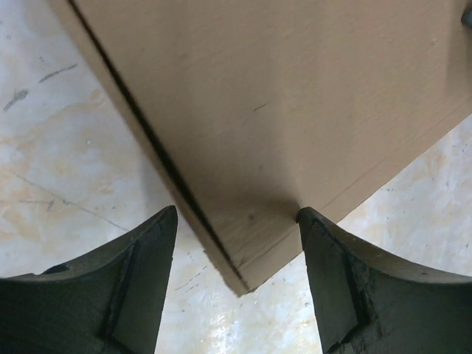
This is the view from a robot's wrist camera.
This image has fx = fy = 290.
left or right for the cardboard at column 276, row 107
Right, no doubt.
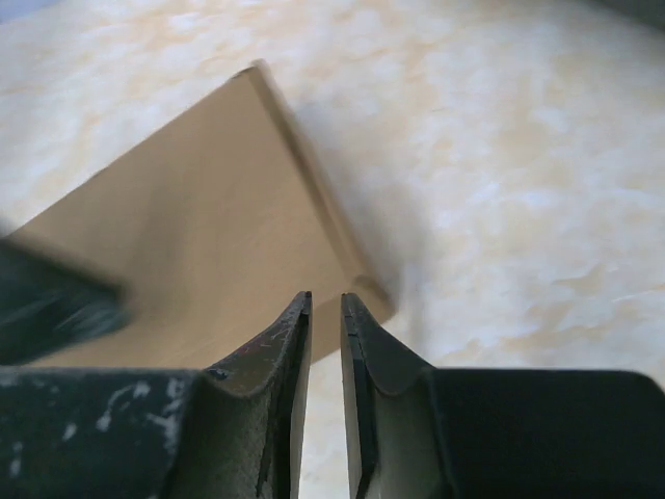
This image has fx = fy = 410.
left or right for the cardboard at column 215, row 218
Left, no doubt.
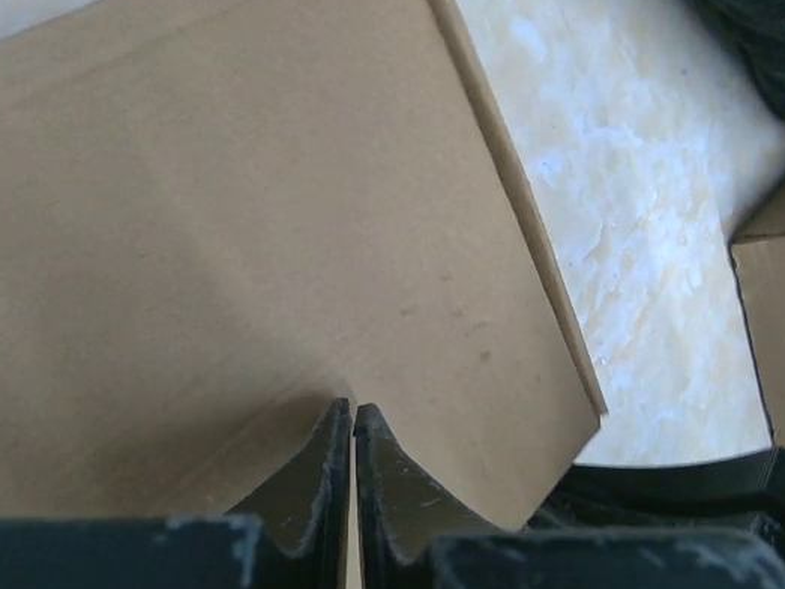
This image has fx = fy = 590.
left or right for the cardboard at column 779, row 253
Right, no doubt.
